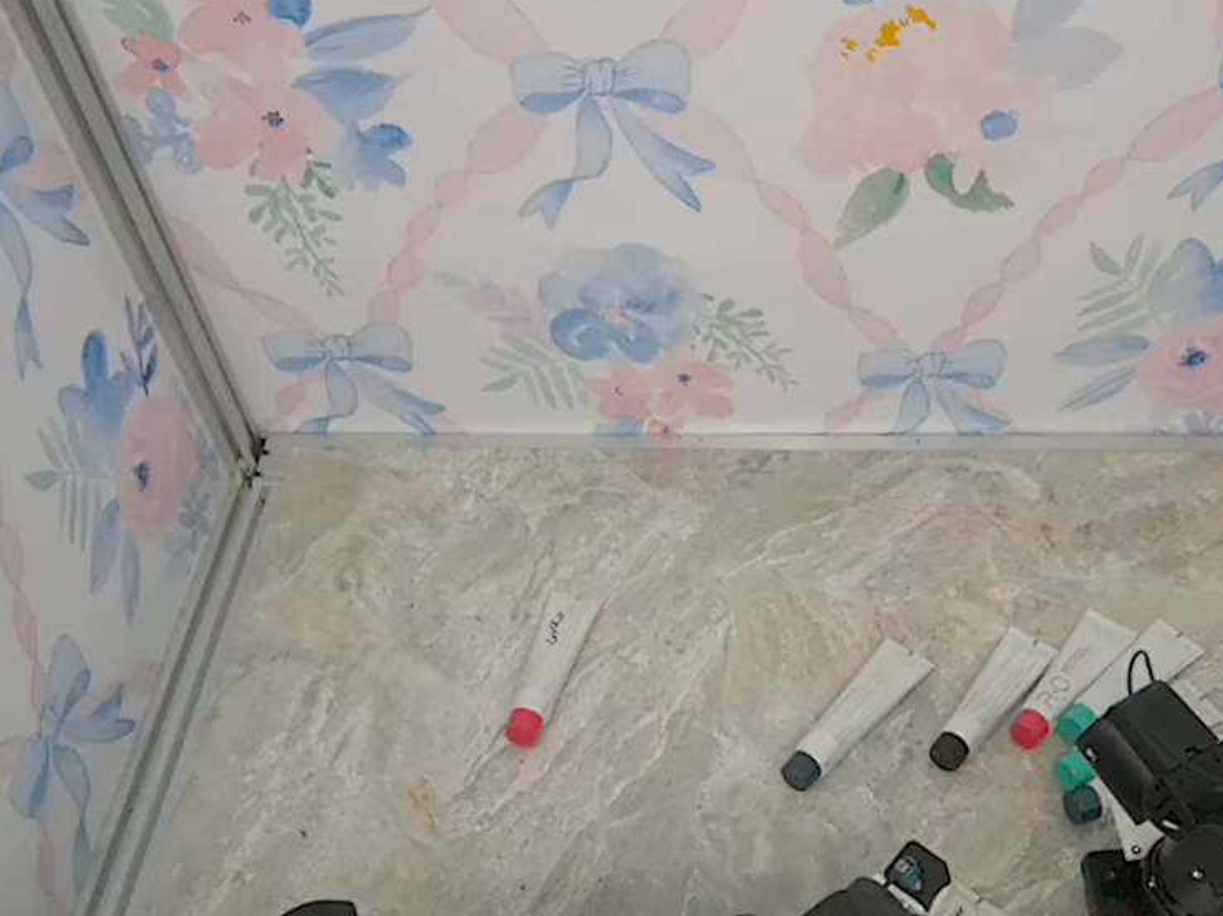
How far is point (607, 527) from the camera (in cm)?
116.6
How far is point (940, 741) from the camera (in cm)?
99.7
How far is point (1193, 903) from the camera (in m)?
0.693
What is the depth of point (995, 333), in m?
1.171
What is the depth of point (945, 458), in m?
1.228
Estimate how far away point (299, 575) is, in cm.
113.5
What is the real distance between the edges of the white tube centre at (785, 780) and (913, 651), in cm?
17.0
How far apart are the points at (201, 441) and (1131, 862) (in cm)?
94.4
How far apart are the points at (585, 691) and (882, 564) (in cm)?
29.7
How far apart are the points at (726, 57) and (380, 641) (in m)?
0.567
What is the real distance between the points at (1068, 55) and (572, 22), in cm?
38.1
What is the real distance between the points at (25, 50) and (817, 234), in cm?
62.3
